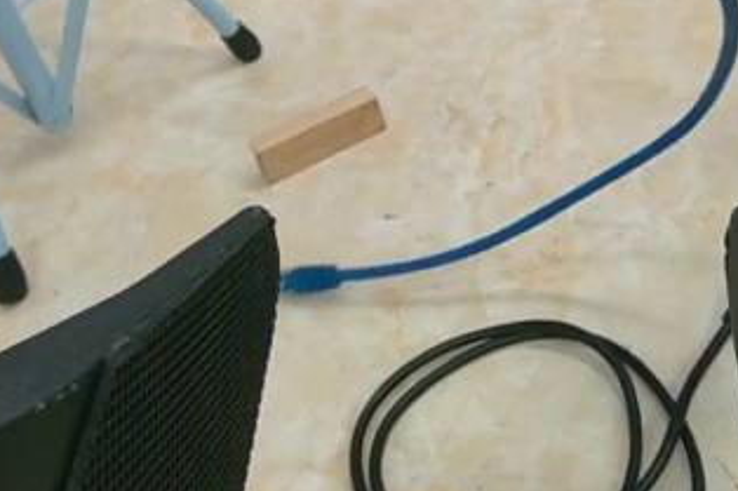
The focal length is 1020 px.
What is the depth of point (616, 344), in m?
0.45
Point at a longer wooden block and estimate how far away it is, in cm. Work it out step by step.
Location: (344, 123)
Opposite edges: (260, 164), (380, 104)
Size in the image = √((380 - 260)² + (164 - 104)²) = 134 px
Physical size ≈ 7.5 cm
Depth = focal length × physical size / size in the image = 1020 × 7.5 / 134 = 57.1 cm
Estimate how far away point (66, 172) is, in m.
0.61
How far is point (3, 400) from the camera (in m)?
0.08
